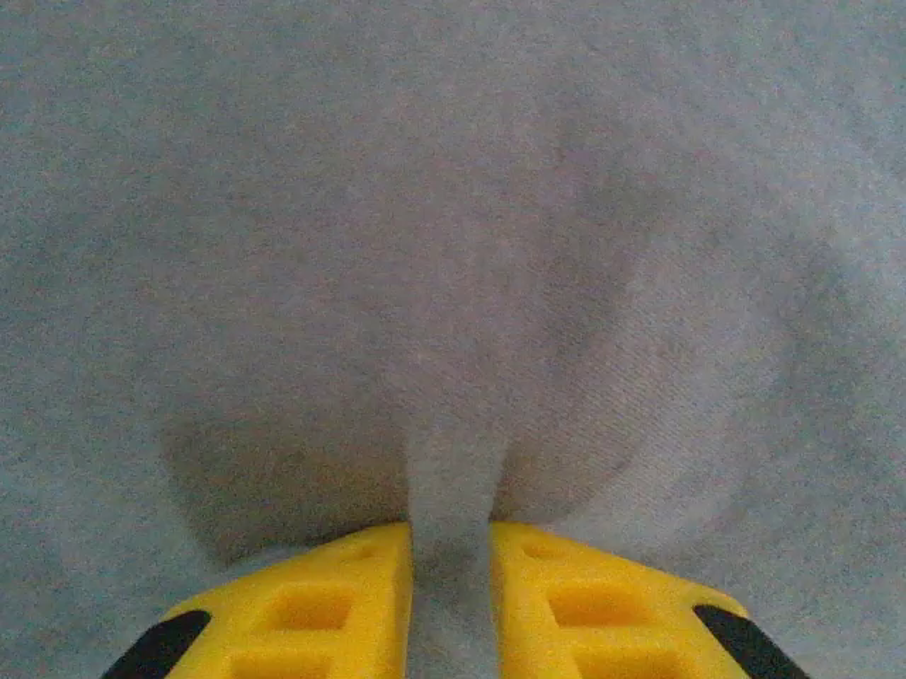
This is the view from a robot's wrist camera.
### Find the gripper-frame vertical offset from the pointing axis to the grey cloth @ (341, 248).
49 millimetres up

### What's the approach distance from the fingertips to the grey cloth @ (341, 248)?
11 millimetres

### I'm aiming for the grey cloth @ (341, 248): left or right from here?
left

